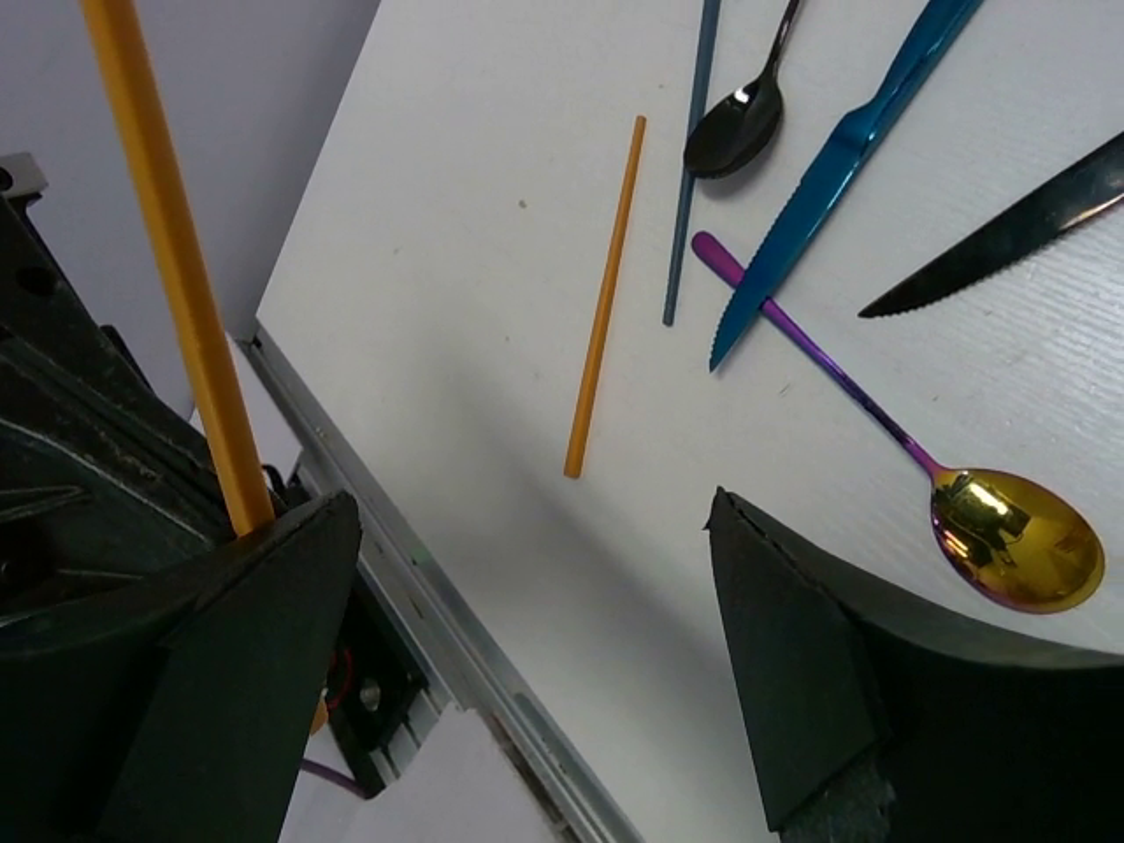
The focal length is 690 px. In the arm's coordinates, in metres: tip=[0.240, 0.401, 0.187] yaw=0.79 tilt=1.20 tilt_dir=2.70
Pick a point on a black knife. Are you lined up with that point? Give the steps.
Black knife: pixel (1086, 188)
Spot straight below the gripper: (821, 533)
Error right in the picture: about 0.098 m
Error up in the picture: about 0.111 m
Picture right, in the arm's axes = (cos(yaw), sin(yaw)) = (cos(0.79), sin(0.79)) = (0.704, 0.710)
Picture up, in the arm's axes = (-sin(yaw), cos(yaw)) = (-0.710, 0.704)
Move = error right * picture right + error up * picture up = 0.098 * (0.704, 0.710) + 0.111 * (-0.710, 0.704) = (-0.010, 0.148) m
Goal = tip + move = (0.240, 0.401) + (-0.010, 0.148) = (0.230, 0.549) m
Distance to move = sqrt((-0.010)^2 + 0.148^2) = 0.148 m
Lined up (within 0.02 m)? 0.148 >= 0.02, so no
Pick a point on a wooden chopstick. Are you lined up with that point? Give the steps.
Wooden chopstick: pixel (583, 413)
Spot straight below the gripper: (821, 533)
Error right in the picture: about -0.116 m
Error up in the picture: about 0.063 m
Picture right, in the arm's axes = (cos(yaw), sin(yaw)) = (cos(0.79), sin(0.79)) = (0.704, 0.710)
Picture up, in the arm's axes = (-sin(yaw), cos(yaw)) = (-0.710, 0.704)
Move = error right * picture right + error up * picture up = -0.116 * (0.704, 0.710) + 0.063 * (-0.710, 0.704) = (-0.126, -0.038) m
Goal = tip + move = (0.240, 0.401) + (-0.126, -0.038) = (0.114, 0.363) m
Distance to move = sqrt((-0.126)^2 + (-0.038)^2) = 0.132 m
Lined up (within 0.02 m)? 0.132 >= 0.02, so no
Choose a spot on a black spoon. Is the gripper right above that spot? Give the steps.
Black spoon: pixel (734, 130)
Spot straight below the gripper: (821, 533)
Error right in the picture: about -0.018 m
Error up in the picture: about 0.173 m
Picture right, in the arm's axes = (cos(yaw), sin(yaw)) = (cos(0.79), sin(0.79)) = (0.704, 0.710)
Picture up, in the arm's axes = (-sin(yaw), cos(yaw)) = (-0.710, 0.704)
Move = error right * picture right + error up * picture up = -0.018 * (0.704, 0.710) + 0.173 * (-0.710, 0.704) = (-0.136, 0.109) m
Goal = tip + move = (0.240, 0.401) + (-0.136, 0.109) = (0.104, 0.510) m
Distance to move = sqrt((-0.136)^2 + 0.109^2) = 0.174 m
Lined up (within 0.02 m)? 0.174 >= 0.02, so no
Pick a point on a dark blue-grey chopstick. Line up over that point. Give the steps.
Dark blue-grey chopstick: pixel (708, 30)
Spot straight below the gripper: (821, 533)
Error right in the picture: about -0.033 m
Error up in the picture: about 0.239 m
Picture right, in the arm's axes = (cos(yaw), sin(yaw)) = (cos(0.79), sin(0.79)) = (0.704, 0.710)
Picture up, in the arm's axes = (-sin(yaw), cos(yaw)) = (-0.710, 0.704)
Move = error right * picture right + error up * picture up = -0.033 * (0.704, 0.710) + 0.239 * (-0.710, 0.704) = (-0.193, 0.145) m
Goal = tip + move = (0.240, 0.401) + (-0.193, 0.145) = (0.047, 0.546) m
Distance to move = sqrt((-0.193)^2 + 0.145^2) = 0.241 m
Already lined up (within 0.02 m)? 0.241 >= 0.02, so no
